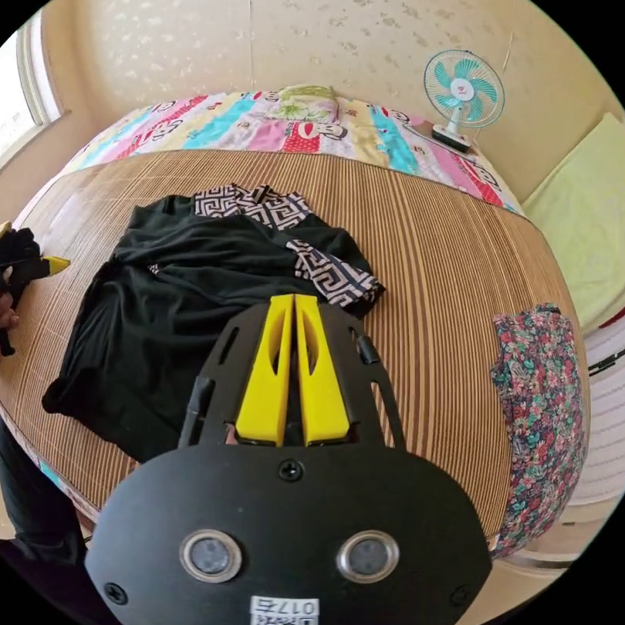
Q: How far away does point x=175, y=251 sit from the point where this was shot?
A: 13.3 centimeters B: 8.4 centimeters C: 33.0 centimeters D: 20.9 centimeters
A: C: 33.0 centimeters
Q: From this vantage point, how far off is point x=344, y=269?
A: 33.9 centimeters B: 73.8 centimeters C: 7.2 centimeters D: 15.6 centimeters
A: A: 33.9 centimeters
Q: How far does the camera sit from point x=319, y=201?
A: 46.1 centimeters B: 25.2 centimeters C: 13.8 centimeters
A: A: 46.1 centimeters
Q: Is point x=373, y=119 set back farther from the camera than point x=464, y=301?
A: Yes B: No
A: A: Yes
Q: Along the viewing direction, how far away is point x=424, y=200?
A: 110.9 centimeters B: 52.0 centimeters
A: B: 52.0 centimeters
